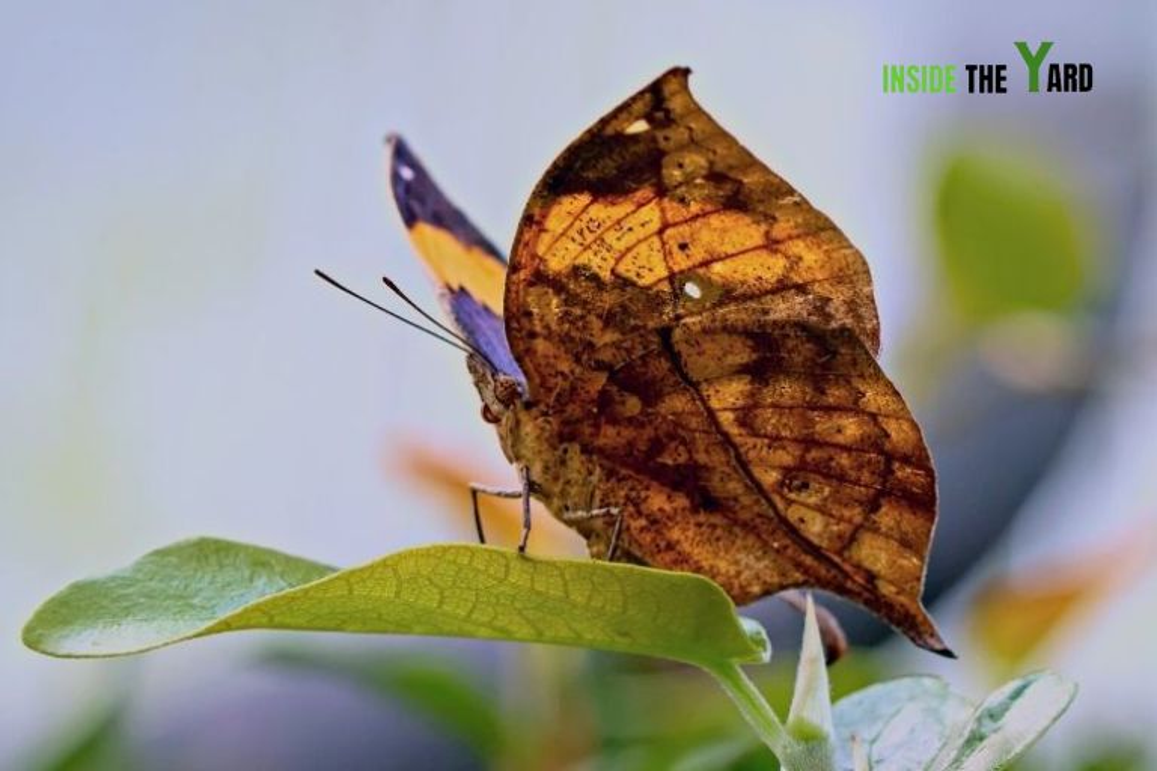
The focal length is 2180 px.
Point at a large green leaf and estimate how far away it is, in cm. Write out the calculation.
Location: (398, 600)
Edges: (48, 600), (760, 630)
Apparent size = √((760 - 48)² + (630 - 600)²) = 713 px
True size ≈ 6.3 cm
Distance from the camera = focal length · true size / apparent size = 2180 · 6.3 / 713 = 19.3 cm
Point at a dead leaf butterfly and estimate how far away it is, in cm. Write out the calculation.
Location: (692, 363)
Edges: (398, 142), (949, 652)
Apparent size = √((949 - 398)² + (652 - 142)²) = 751 px
True size ≈ 7.7 cm
Distance from the camera = focal length · true size / apparent size = 2180 · 7.7 / 751 = 22.4 cm
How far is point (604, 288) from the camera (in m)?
0.225
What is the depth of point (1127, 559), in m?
0.289
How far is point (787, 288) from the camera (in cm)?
22.2
